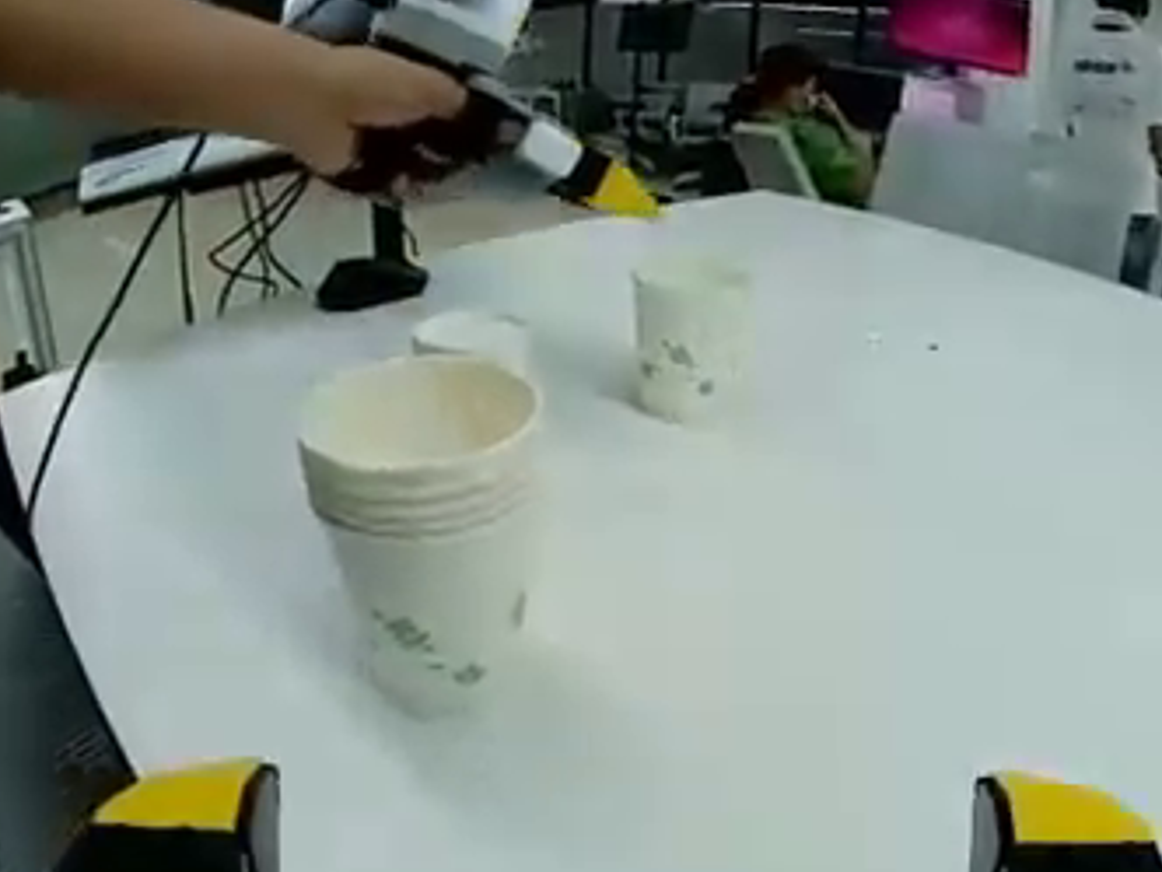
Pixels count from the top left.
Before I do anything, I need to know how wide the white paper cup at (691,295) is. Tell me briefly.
To fit around the white paper cup at (691,295), the fingers should spread 6.6 centimeters.

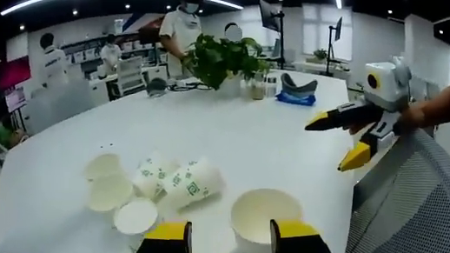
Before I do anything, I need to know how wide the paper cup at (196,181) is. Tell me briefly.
To fit around the paper cup at (196,181), the fingers should spread 5.4 centimeters.

